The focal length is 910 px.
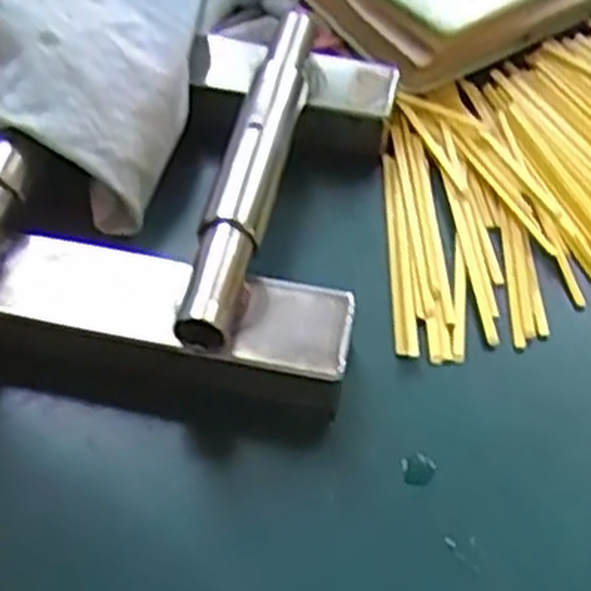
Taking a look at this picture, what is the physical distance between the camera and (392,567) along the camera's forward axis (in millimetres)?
304

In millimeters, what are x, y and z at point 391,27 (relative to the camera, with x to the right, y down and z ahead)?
(48, -133, 448)

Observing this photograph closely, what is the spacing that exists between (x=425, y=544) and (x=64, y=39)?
0.24 metres

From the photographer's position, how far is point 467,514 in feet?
1.03

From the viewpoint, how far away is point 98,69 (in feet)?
1.21

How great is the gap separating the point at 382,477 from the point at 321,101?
173 mm

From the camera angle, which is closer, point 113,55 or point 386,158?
point 113,55

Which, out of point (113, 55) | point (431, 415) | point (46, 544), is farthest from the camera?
point (113, 55)

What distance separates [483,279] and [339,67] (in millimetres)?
131

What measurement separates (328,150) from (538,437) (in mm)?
148

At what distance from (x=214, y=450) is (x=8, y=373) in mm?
82

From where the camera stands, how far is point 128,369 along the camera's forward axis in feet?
1.08

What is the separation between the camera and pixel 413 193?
1.331 feet

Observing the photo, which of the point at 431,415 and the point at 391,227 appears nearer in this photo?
the point at 431,415

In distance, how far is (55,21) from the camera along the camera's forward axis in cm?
36.3

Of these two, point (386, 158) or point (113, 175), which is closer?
point (113, 175)

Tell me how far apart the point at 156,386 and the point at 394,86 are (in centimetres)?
18.6

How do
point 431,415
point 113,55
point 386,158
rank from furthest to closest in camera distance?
point 386,158 > point 113,55 > point 431,415

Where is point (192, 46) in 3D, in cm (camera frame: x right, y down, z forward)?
(-4.6, -11.1, 40.2)

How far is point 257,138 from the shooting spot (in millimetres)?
363

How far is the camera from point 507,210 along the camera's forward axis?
15.74 inches

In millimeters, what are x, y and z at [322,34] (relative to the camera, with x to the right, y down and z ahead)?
(14, -131, 455)

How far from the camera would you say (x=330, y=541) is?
309mm
